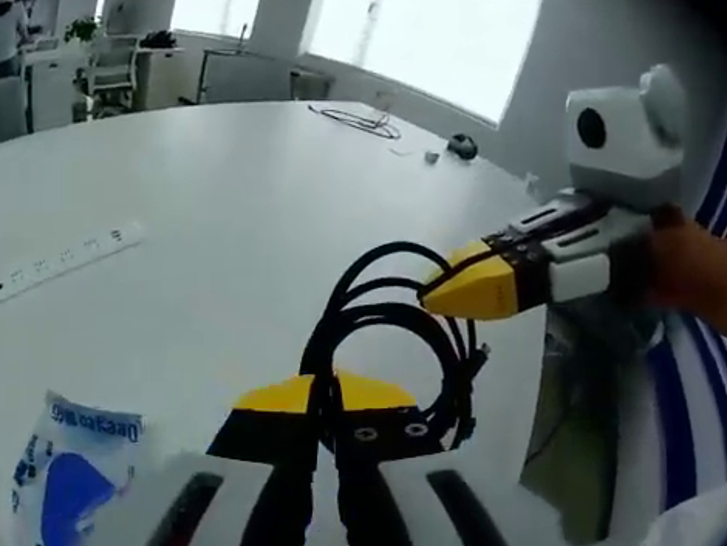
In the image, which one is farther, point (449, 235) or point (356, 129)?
point (356, 129)

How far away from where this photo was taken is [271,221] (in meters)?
0.517

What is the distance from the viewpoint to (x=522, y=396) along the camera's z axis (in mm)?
391

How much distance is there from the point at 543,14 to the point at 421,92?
107.0 centimetres

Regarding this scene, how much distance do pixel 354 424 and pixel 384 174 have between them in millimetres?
842

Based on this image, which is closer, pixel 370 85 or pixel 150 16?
pixel 370 85

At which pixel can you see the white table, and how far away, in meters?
(223,187), 0.549 meters

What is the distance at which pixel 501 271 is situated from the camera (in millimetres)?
146

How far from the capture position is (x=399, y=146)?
1.170 meters

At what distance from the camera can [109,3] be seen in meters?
2.721

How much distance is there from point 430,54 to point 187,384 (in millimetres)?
2351

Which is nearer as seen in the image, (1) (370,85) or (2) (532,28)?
(2) (532,28)

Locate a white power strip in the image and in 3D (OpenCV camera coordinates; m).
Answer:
[59, 263], at (-0.384, 0.004, 0.281)

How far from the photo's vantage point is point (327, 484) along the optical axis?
0.242 meters

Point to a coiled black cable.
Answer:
[398,316]

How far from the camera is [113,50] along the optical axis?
169.6 cm

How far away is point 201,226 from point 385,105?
147.8 centimetres

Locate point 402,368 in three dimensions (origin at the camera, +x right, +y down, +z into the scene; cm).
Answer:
(4.8, 11.4, 37.4)

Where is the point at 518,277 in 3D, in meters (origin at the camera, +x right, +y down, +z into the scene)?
(0.074, 0.004, 0.143)

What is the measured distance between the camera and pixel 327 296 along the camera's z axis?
0.429 metres
